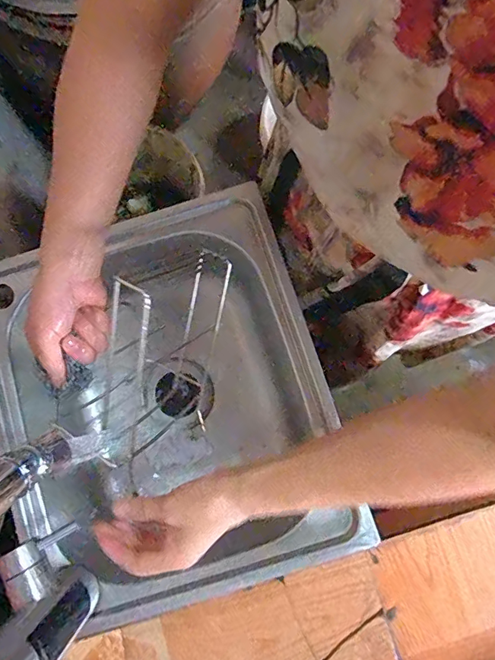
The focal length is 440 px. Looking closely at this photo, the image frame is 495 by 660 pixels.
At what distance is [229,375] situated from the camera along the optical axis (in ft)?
2.252

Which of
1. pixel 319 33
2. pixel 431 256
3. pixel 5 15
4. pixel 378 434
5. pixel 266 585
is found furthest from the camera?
pixel 5 15

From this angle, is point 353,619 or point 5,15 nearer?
point 353,619

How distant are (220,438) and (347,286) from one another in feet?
1.045

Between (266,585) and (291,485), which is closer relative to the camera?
(291,485)

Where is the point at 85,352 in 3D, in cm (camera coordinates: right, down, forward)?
(-16.3, 2.2, 43.6)

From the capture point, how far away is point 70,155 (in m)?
0.373

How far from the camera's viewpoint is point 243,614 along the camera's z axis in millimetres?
497

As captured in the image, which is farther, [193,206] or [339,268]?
[193,206]

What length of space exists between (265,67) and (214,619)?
528mm

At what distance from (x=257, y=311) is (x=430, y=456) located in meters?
0.385

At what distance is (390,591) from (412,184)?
46.3cm

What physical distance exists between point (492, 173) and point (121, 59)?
0.945 ft

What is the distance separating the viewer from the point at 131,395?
66.9 centimetres

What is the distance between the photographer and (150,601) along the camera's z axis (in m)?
0.480

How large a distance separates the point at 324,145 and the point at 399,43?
6.9 cm

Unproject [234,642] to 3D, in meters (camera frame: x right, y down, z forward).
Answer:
(-0.015, 0.338, 0.490)

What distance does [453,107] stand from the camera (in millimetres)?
212

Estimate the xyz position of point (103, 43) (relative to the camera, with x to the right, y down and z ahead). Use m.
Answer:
(-0.112, -0.222, 0.331)

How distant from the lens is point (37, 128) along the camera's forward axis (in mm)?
925

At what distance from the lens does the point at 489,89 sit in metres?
0.190

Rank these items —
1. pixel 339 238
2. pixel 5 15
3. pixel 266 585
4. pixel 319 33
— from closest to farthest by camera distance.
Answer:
pixel 319 33, pixel 339 238, pixel 266 585, pixel 5 15

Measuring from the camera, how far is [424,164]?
24.2cm
